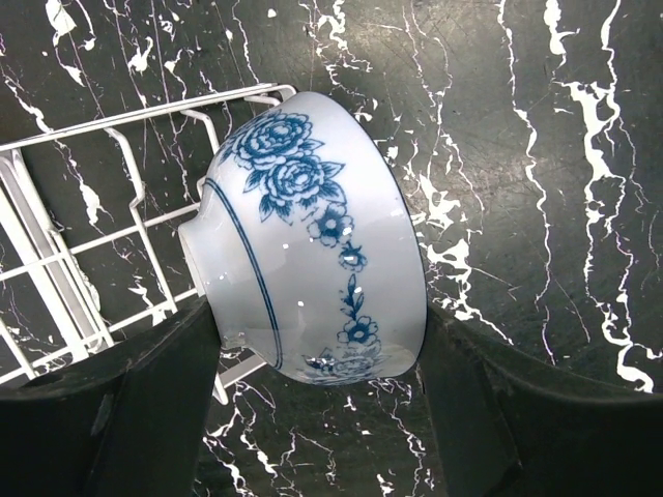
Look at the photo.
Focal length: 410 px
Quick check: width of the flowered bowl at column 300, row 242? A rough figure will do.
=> 7 centimetres wide.
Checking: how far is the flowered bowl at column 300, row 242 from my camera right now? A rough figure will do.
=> It's about 11 centimetres away.
